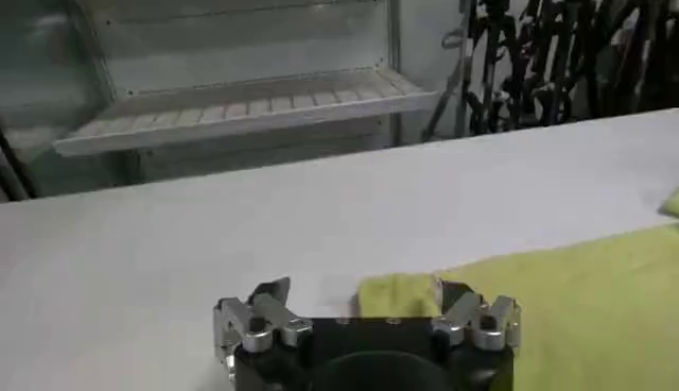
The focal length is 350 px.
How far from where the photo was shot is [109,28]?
98.7cm

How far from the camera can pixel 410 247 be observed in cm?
28.2

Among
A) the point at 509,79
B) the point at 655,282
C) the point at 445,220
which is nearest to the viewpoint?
the point at 655,282

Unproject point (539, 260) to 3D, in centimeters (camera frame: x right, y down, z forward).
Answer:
(14.7, 4.5, 25.7)

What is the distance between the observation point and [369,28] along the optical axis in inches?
44.53

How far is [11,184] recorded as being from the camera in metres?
0.696

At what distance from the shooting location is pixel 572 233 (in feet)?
0.926

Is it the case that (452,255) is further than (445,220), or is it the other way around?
(445,220)

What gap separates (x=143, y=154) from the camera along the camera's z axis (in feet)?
3.736

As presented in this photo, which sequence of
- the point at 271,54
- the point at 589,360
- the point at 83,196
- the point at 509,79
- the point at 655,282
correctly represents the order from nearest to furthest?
1. the point at 589,360
2. the point at 655,282
3. the point at 83,196
4. the point at 509,79
5. the point at 271,54

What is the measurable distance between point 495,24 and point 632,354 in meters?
1.003

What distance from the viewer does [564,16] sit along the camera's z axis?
1041mm

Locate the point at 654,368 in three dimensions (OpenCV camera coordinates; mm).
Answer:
(163, 87, 182)

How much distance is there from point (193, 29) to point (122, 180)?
53.3 centimetres

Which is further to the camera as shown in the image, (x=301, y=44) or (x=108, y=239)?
(x=301, y=44)

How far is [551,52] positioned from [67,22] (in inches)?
55.23

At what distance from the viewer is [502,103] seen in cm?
100.5

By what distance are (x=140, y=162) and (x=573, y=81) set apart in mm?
1526

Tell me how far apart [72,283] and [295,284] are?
0.583 feet

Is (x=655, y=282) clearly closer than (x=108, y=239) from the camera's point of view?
Yes

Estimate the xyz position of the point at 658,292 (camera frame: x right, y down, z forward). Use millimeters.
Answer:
(204, 59, 224)

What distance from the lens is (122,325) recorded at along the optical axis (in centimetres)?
23.2

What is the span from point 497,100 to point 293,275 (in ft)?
3.140
